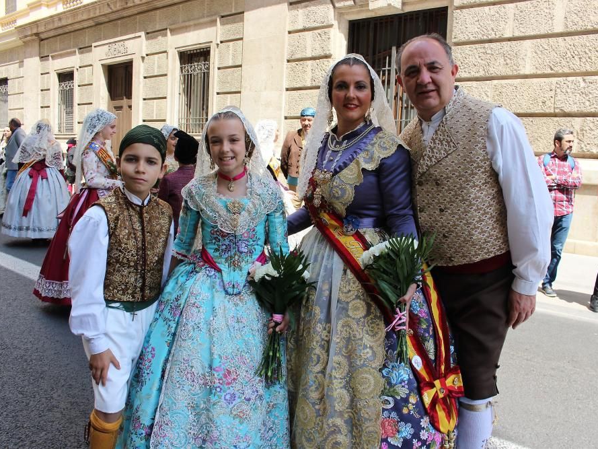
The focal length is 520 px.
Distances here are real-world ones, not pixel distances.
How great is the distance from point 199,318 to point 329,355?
0.59 meters

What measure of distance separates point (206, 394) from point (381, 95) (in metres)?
1.57

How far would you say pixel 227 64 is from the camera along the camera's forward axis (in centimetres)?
1223

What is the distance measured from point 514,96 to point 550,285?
3213 mm

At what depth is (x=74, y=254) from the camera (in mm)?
2157

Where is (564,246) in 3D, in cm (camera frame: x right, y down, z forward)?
(400, 32, 773)

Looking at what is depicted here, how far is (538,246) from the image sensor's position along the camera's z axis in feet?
6.83

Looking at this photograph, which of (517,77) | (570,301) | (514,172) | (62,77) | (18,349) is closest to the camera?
(514,172)

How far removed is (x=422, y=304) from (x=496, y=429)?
54.9 inches

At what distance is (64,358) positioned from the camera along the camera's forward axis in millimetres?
4071

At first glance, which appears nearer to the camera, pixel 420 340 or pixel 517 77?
pixel 420 340

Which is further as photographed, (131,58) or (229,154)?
(131,58)

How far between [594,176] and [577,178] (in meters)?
1.05

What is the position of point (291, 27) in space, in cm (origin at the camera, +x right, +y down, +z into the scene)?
(-15, -410, 1085)

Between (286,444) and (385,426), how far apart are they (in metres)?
0.48

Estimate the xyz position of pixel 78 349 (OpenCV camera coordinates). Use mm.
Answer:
(-1787, 1014, 4258)

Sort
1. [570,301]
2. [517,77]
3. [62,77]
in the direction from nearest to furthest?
[570,301], [517,77], [62,77]

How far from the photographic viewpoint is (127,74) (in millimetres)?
15903

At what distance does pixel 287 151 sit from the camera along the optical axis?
8.17 m

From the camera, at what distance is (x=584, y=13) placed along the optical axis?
24.1 feet

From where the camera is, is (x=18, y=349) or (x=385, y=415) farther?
(x=18, y=349)

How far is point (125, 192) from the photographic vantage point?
2341 millimetres

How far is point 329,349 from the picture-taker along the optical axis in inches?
88.3
